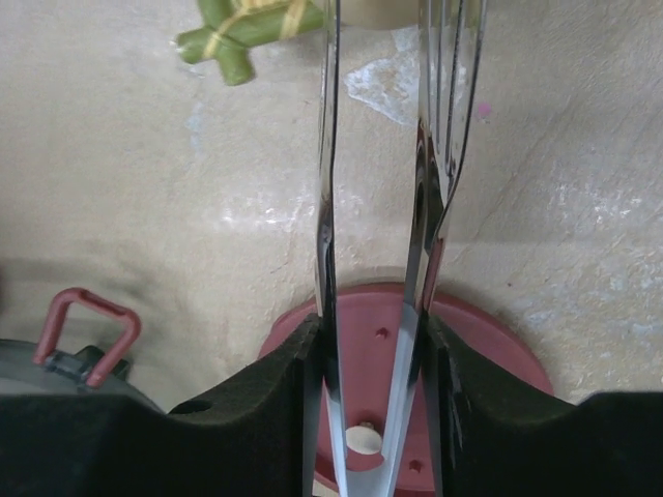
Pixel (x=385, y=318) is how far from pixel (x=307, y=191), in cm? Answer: It's about 6.4 cm.
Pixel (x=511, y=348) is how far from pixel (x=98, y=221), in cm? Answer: It's about 19.6 cm.
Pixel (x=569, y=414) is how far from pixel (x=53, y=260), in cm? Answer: It's about 26.6 cm.
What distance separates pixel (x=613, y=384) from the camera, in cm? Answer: The camera is 18.0 cm from pixel (x=613, y=384).
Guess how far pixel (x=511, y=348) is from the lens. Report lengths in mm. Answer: It's roughly 177 mm from the lens.
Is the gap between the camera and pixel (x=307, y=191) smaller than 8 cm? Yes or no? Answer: no
